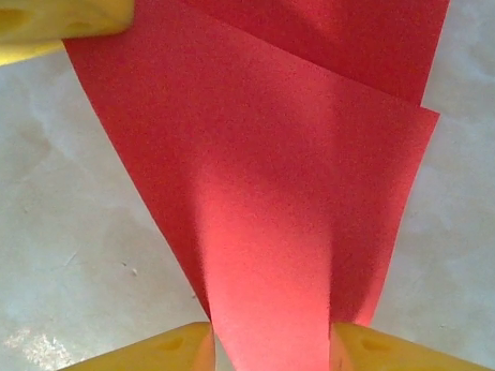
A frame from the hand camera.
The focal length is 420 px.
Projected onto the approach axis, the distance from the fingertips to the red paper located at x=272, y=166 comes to 2.6 centimetres.
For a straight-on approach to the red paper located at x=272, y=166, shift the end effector 0.0 centimetres to the left and 3.2 centimetres up.
